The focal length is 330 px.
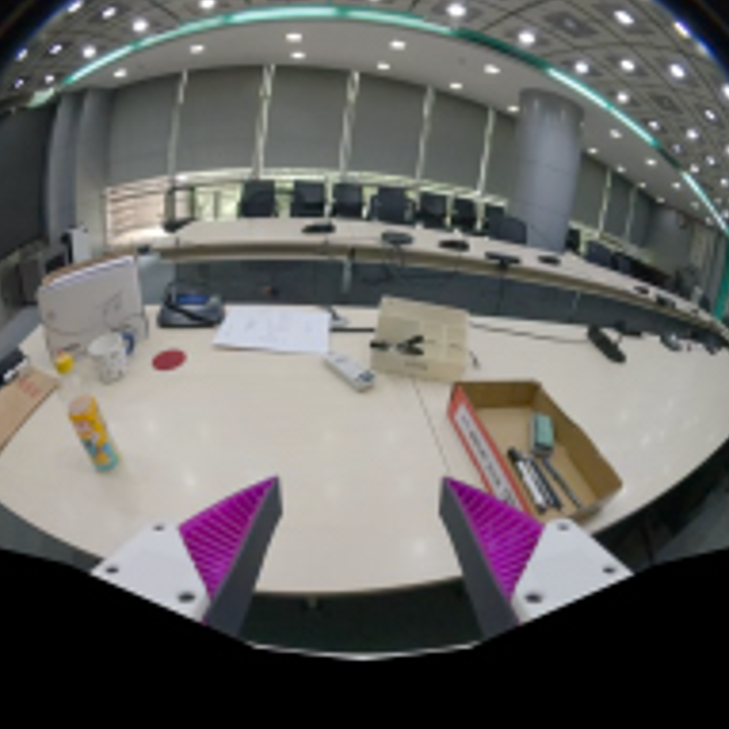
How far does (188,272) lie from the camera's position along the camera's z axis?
2.12 metres

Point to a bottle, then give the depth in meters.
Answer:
(93, 429), 0.372 meters

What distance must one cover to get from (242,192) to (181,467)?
479.0cm

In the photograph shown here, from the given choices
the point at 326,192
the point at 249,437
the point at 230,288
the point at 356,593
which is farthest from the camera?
the point at 326,192

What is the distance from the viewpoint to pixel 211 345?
785 millimetres

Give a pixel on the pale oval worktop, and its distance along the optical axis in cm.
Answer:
[356,467], 52.2 cm

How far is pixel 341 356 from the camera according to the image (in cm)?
75.3

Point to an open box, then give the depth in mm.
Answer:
(532, 444), 574 mm

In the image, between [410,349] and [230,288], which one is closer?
[410,349]

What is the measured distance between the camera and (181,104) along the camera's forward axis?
3.25 meters

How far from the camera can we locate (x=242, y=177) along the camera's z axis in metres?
4.33

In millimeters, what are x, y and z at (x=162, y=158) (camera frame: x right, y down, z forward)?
(-3133, -3168, 3658)

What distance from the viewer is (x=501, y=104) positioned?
417.6 centimetres

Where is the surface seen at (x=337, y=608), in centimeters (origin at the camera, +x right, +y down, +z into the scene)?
(-8.8, 81.9, 88.9)

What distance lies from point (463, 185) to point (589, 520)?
6357mm

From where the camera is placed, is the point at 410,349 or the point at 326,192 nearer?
the point at 410,349

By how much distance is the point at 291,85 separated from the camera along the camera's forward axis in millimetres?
3693

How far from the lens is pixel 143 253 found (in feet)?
12.20

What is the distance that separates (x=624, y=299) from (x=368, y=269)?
2298 mm

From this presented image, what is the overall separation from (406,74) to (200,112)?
327.5 centimetres
